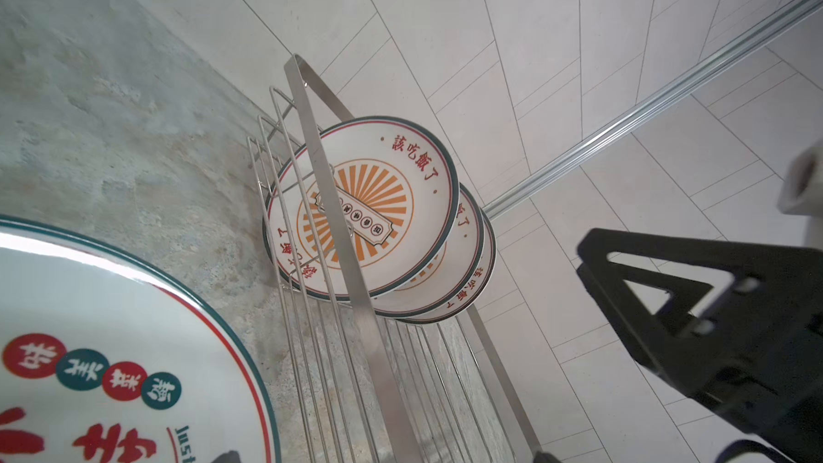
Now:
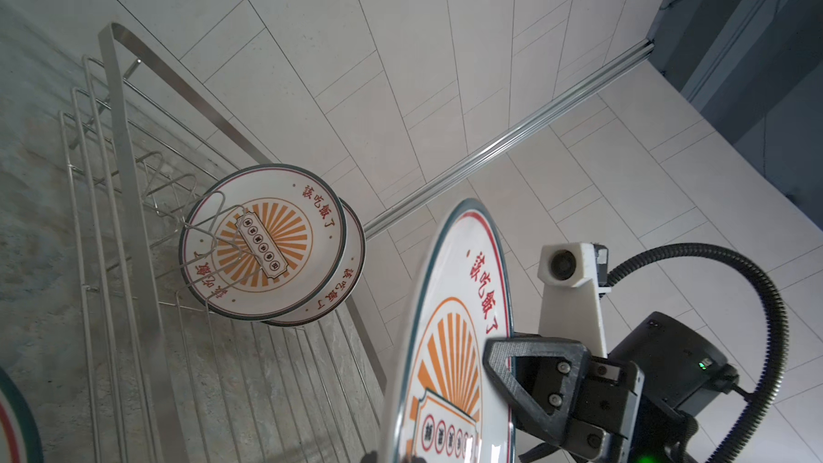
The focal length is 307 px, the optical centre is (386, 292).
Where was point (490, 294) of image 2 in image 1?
moved
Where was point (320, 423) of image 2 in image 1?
[440, 420]
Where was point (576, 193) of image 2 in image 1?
[733, 173]
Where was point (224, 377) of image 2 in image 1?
[366, 369]
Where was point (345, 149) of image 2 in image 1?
[450, 146]
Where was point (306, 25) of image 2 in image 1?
[428, 28]
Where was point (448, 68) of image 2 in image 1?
[570, 46]
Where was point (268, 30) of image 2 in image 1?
[393, 39]
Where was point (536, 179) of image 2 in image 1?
[672, 160]
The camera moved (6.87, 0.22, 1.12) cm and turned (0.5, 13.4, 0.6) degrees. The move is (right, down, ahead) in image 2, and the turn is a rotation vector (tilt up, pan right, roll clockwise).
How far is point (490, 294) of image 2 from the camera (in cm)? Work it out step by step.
In image 1: it moved, so can't triangulate
Estimated depth ≈ 17.9 cm
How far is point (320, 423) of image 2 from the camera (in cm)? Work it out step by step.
In image 1: (440, 420)
Lens distortion: small, but non-square pixels can throw off triangulation
Estimated depth ≈ 43.9 cm
